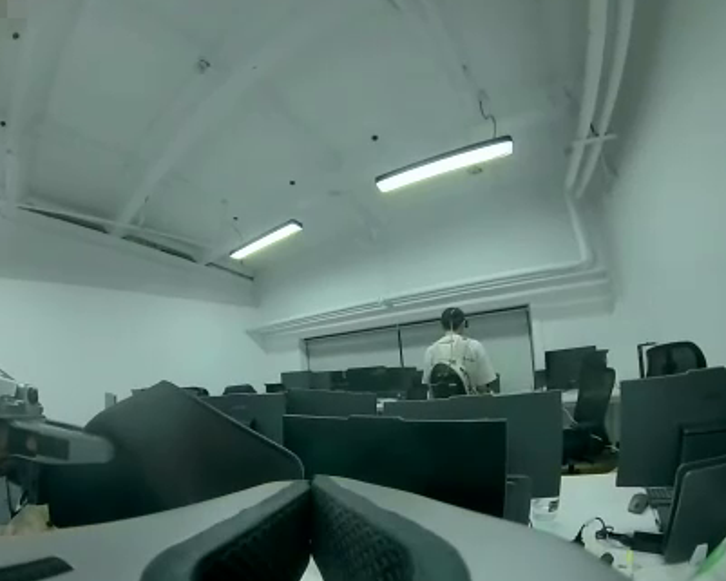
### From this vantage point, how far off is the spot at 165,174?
About 2.402 meters from the camera.

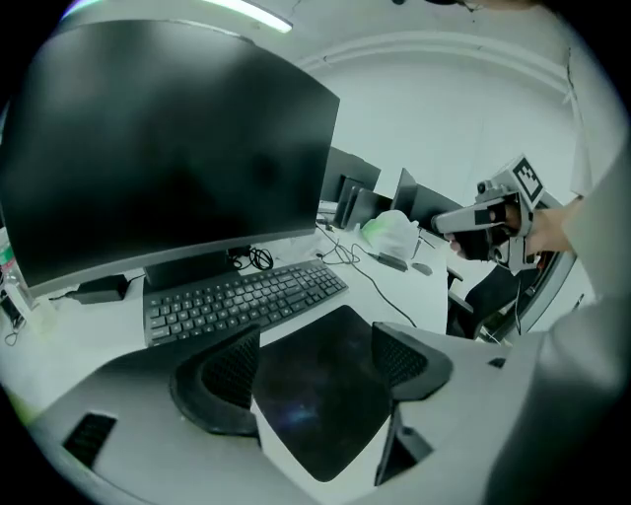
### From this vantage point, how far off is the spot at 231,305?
About 0.228 meters from the camera.

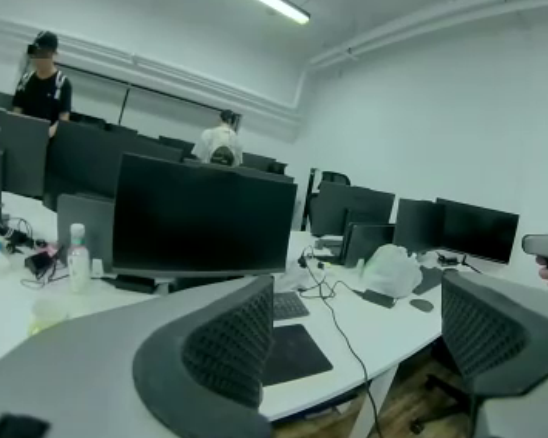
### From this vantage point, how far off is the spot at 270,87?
About 3.187 meters from the camera.

